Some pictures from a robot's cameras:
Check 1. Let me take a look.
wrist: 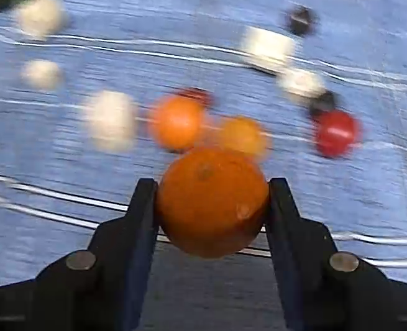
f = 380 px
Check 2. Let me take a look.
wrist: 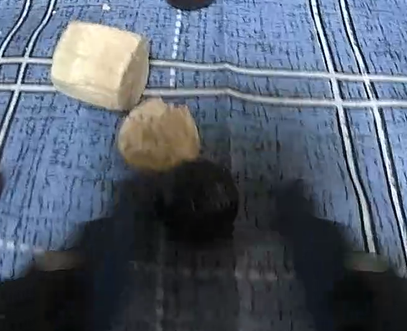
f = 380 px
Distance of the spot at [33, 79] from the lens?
14.5 centimetres

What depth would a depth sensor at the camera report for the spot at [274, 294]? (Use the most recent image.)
10.6 centimetres

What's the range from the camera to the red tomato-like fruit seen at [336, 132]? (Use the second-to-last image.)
20.5 centimetres

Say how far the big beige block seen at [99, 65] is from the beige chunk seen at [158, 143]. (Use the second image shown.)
3.2 centimetres

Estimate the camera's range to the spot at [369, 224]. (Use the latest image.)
11.4 centimetres

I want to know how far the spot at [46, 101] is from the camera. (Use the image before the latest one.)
24.1 centimetres

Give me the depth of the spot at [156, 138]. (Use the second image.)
11.8 centimetres

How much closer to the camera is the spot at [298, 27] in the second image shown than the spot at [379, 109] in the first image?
8.7 centimetres

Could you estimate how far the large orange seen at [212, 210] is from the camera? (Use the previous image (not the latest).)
10.0 centimetres

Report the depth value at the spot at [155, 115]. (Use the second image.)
12.0 centimetres

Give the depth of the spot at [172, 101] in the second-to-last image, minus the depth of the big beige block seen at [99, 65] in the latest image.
9.3 centimetres

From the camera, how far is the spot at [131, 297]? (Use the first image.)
7.6 centimetres

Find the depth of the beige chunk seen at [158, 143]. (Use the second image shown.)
11.7 centimetres

